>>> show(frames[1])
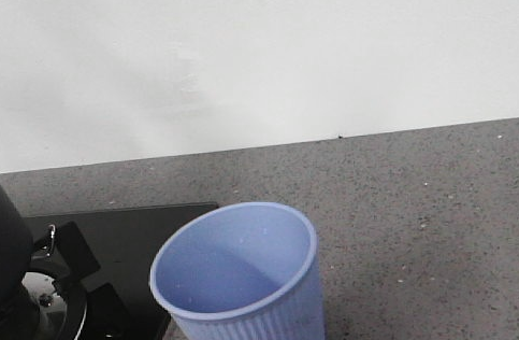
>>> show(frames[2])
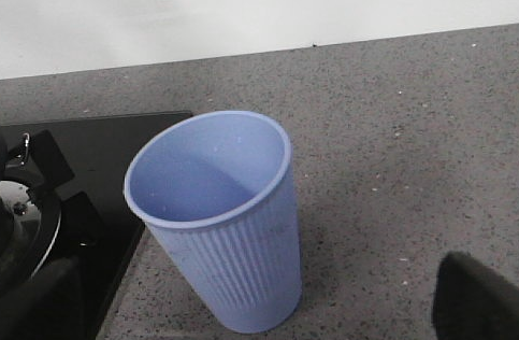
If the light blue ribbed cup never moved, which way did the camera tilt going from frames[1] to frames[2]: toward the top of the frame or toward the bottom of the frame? toward the bottom of the frame
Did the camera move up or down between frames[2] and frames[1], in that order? up
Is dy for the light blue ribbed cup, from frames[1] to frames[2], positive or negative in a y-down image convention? negative
